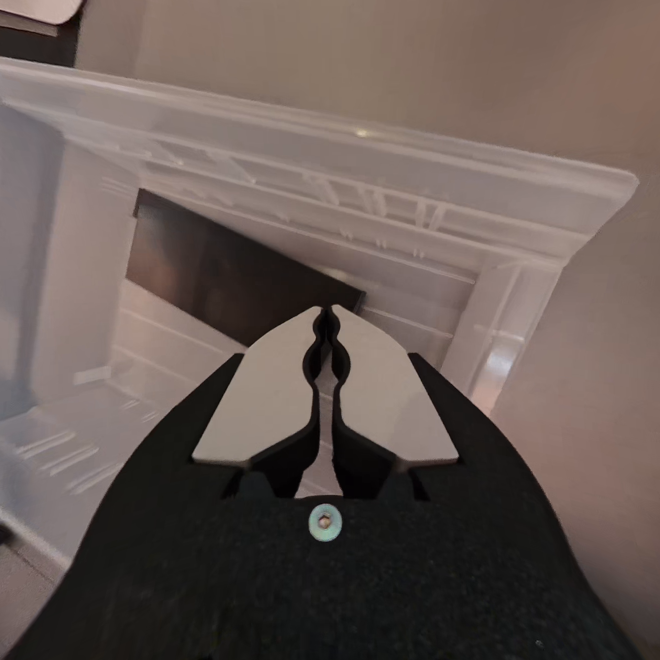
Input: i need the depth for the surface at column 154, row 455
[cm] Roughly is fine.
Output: That's 6 cm.
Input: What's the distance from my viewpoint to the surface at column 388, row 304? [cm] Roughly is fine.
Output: The surface at column 388, row 304 sits about 18 cm away.
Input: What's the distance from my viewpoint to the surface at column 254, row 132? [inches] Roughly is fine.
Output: Somewhere near 4 in.
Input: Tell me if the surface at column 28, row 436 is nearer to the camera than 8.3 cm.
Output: Nope.
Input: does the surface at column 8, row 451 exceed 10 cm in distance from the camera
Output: Yep.
